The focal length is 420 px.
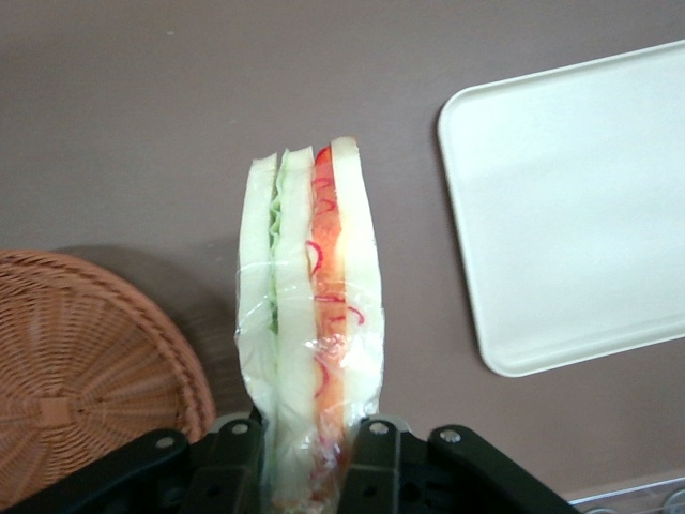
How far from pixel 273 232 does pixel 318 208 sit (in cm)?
1.8

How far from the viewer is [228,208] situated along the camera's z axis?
0.368 metres

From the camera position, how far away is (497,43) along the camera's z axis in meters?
0.363

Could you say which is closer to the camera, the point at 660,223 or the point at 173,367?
the point at 173,367

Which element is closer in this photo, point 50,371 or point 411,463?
point 411,463

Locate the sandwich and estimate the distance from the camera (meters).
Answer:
(309,310), 0.126 meters

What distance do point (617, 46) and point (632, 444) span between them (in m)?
0.377

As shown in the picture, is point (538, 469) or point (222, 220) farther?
point (538, 469)

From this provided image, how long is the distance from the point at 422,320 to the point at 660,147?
0.269 meters

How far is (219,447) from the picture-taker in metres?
0.107

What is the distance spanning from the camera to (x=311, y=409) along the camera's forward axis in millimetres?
115

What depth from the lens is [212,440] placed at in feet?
0.365

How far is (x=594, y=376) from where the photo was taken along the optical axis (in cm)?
39.9

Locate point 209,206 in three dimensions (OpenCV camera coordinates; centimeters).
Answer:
(-12.0, -5.0, 36.7)

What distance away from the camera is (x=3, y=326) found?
0.354 metres

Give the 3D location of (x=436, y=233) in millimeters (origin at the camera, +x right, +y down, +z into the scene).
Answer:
(83, -26, 378)

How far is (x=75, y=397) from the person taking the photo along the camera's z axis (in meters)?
0.361

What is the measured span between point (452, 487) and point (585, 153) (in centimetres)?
36.8
